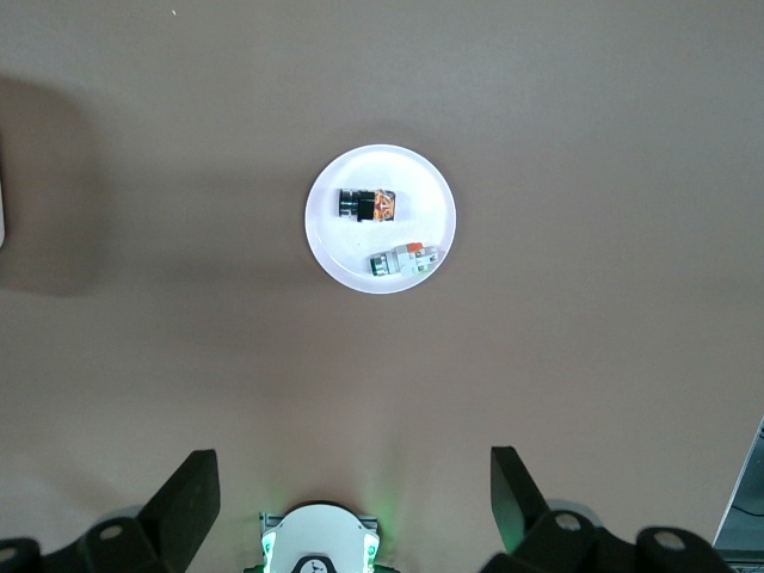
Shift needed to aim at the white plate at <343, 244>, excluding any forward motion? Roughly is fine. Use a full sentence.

Depth aside, aligning with the white plate at <343, 244> needs a move of 0.04 meters left and 0.07 meters up.

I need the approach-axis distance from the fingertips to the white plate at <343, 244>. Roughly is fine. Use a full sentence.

The gripper's remaining advance to be level with the white plate at <343, 244> is 0.43 meters.

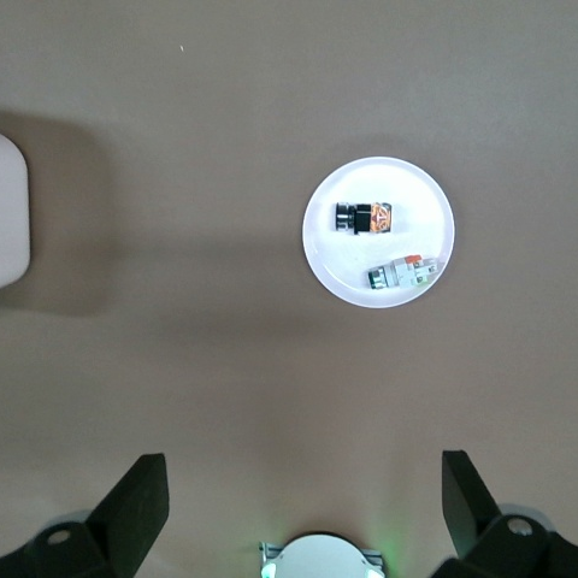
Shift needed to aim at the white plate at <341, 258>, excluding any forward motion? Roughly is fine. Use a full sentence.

Depth aside, aligning with the white plate at <341, 258> needs a move of 0.02 meters right and 0.05 meters up.

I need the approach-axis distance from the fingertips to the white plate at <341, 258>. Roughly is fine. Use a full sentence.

The gripper's remaining advance to be level with the white plate at <341, 258> is 0.44 meters.

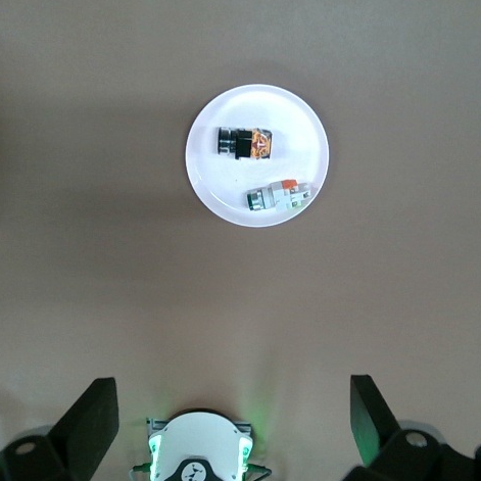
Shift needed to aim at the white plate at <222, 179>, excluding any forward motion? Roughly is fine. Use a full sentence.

Depth aside, aligning with the white plate needs a move of 0.04 meters left and 0.10 meters up.

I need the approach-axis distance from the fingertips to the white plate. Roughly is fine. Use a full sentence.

The gripper's remaining advance to be level with the white plate is 0.38 meters.

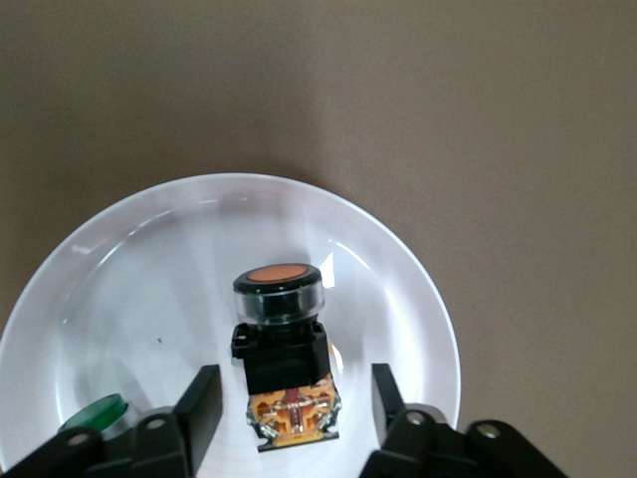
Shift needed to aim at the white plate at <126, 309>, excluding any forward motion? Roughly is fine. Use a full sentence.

Depth aside, aligning with the white plate needs a move of 0.07 meters left and 0.03 meters up.

